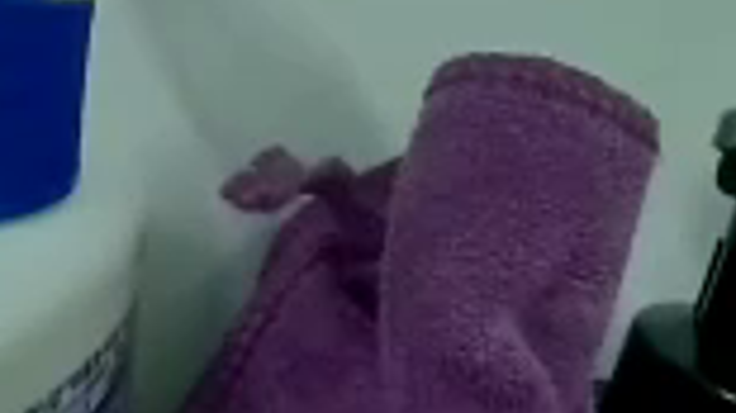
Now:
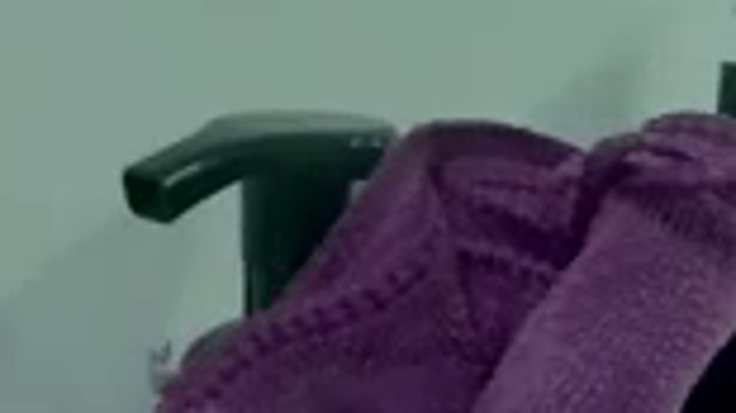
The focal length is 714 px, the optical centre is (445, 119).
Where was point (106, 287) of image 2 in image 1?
hidden
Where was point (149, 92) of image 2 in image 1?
[638, 72]
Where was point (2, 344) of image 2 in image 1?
hidden
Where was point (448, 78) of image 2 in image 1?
out of view
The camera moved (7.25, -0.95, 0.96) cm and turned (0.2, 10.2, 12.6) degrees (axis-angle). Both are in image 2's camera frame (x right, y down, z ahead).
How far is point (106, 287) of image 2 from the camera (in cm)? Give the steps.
Same point in image 1: hidden, so can't triangulate
Depth ≈ 14.3 cm
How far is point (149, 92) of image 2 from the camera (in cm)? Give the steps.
Same point in image 1: (638, 72)
Lens distortion: too large to triangulate
Depth ≈ 14.3 cm
